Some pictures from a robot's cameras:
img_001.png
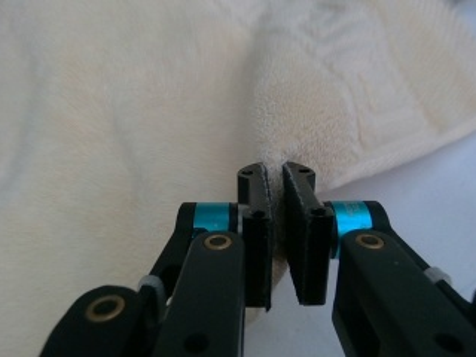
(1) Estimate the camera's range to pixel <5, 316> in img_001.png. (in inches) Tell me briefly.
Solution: Maybe 5.3 inches.
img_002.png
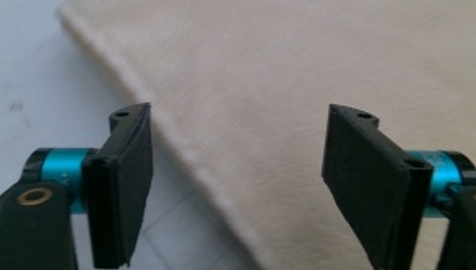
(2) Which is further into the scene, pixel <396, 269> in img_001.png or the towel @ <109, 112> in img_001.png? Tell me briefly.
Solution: The towel @ <109, 112> in img_001.png, it's more distant.
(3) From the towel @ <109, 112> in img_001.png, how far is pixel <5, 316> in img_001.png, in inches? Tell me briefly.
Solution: They're about 4.1 inches apart.
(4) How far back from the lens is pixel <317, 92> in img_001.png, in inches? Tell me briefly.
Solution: About 5.8 inches from the camera.
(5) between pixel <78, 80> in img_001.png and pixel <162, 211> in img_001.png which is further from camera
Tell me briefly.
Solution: Looks like pixel <78, 80> in img_001.png.
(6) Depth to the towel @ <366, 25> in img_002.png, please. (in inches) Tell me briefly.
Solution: 7.0 inches, roughly.
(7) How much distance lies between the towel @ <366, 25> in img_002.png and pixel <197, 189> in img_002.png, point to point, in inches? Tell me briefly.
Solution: I'd say 4.6 inches.
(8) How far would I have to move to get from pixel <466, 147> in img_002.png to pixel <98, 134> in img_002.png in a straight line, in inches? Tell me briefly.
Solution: About 5.8 inches apart.
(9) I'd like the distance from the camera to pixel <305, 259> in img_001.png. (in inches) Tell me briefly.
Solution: Roughly 3.2 inches.
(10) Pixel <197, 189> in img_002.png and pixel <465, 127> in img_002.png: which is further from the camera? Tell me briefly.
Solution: Looks like pixel <465, 127> in img_002.png.
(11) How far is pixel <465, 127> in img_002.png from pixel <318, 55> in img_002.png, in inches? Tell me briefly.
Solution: Around 2.6 inches.
